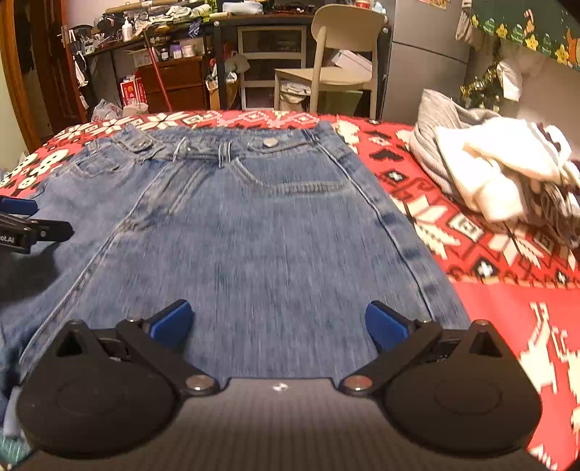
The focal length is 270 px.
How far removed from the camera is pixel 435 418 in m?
0.038

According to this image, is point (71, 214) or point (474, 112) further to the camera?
point (474, 112)

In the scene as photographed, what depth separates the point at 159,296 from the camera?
0.508 ft

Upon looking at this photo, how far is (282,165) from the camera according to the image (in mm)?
257

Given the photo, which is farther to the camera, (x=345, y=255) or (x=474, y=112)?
(x=474, y=112)

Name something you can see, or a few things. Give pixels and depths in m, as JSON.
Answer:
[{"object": "jeans", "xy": [254, 225], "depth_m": 0.200}]

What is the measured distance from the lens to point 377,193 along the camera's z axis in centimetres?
21.9

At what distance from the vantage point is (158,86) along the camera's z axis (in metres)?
1.476

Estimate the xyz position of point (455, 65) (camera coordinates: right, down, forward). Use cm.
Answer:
(101.4, -100.0, 105.0)

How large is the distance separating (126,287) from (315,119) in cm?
36.4

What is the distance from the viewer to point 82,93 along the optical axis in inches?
55.37

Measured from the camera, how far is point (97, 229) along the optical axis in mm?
197

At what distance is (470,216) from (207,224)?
250 mm

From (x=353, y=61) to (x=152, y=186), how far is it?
1468 millimetres

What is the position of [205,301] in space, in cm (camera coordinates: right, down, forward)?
(-4.4, 3.7, 15.4)

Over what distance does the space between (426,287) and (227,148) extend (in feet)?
0.796

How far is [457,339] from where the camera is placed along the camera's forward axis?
0.073 metres

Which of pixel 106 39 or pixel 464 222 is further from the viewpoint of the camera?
pixel 106 39
